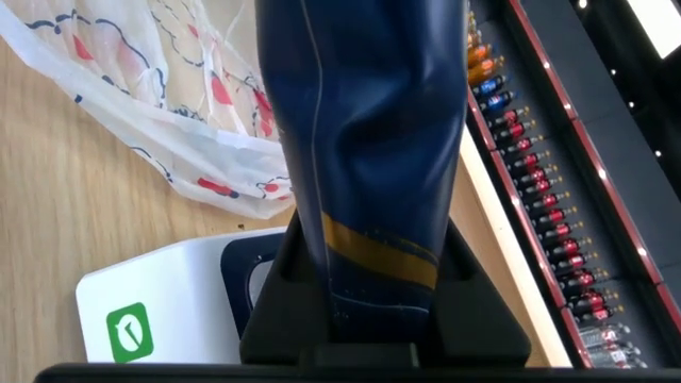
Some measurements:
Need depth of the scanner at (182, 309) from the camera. ~116 millimeters.
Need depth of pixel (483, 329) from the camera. ~68 millimeters.
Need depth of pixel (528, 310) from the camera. ~353 millimeters.
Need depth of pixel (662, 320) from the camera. ~1557 millimeters.
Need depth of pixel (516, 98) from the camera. ~1907 millimeters.
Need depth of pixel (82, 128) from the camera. ~162 millimeters.
